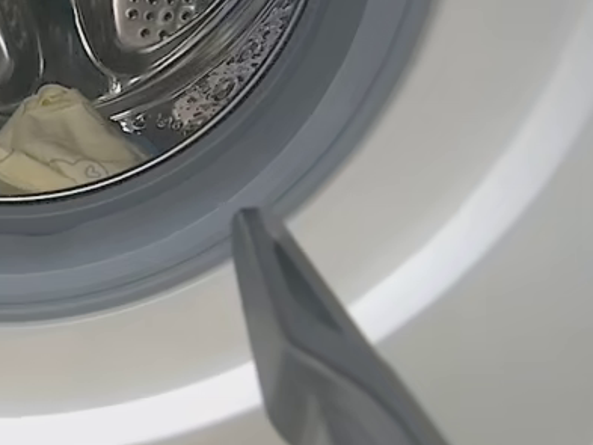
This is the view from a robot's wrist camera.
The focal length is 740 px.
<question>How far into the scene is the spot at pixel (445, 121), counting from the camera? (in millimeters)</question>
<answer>288 millimeters</answer>
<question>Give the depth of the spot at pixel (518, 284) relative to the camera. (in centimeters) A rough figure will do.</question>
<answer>33 centimeters</answer>
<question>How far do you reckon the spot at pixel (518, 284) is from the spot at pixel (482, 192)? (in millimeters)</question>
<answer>46 millimeters</answer>
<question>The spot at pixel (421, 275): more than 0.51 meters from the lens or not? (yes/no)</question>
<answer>No</answer>
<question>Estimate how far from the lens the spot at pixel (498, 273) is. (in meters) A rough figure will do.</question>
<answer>0.33 meters</answer>
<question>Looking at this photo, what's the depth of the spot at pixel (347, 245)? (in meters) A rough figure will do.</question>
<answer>0.32 meters</answer>
